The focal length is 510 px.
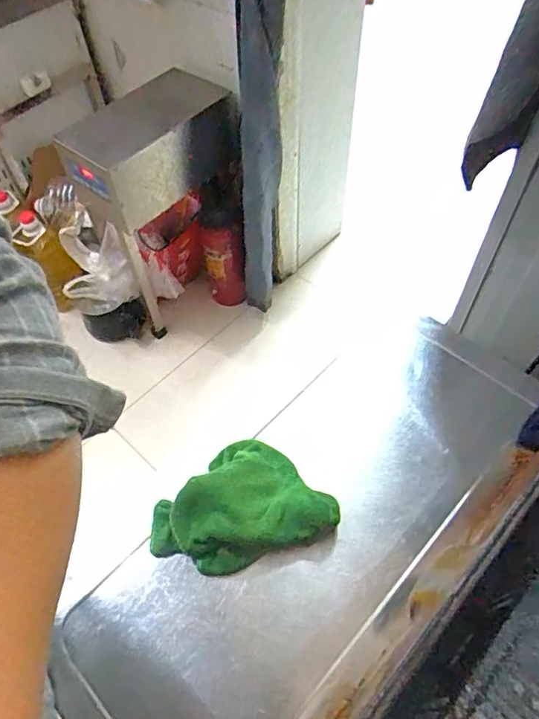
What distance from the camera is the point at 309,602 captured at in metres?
0.46

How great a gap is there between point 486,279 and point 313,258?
53.70 inches

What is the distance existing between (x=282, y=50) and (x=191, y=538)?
1.08m

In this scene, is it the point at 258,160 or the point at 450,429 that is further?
the point at 258,160

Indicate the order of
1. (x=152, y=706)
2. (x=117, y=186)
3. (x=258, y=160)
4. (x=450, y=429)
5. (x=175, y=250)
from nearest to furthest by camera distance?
(x=152, y=706) → (x=450, y=429) → (x=117, y=186) → (x=258, y=160) → (x=175, y=250)

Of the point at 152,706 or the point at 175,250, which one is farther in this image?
the point at 175,250

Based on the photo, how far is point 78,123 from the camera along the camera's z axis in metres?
1.57

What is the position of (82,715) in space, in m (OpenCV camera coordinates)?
(-0.157, 0.297, 0.413)

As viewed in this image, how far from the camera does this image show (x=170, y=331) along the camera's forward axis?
1.75 m

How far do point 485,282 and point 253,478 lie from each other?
0.40m

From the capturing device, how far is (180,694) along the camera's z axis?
42.2 centimetres

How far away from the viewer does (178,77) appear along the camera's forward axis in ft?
4.53

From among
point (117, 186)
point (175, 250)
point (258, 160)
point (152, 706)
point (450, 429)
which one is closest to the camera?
point (152, 706)

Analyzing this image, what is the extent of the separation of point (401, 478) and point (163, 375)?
131.5 cm

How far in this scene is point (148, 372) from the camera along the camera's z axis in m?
1.75

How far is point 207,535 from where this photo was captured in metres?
0.47

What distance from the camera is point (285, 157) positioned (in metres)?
1.37

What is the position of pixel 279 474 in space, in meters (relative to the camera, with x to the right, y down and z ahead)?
(0.009, 0.117, 0.517)

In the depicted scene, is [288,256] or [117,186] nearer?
[117,186]

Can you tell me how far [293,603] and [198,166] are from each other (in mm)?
1339

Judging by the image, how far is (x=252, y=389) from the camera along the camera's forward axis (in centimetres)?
170.8

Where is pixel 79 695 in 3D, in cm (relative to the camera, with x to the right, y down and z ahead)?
(-16.1, 28.4, 41.8)

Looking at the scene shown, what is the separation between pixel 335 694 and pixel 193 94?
1416 mm
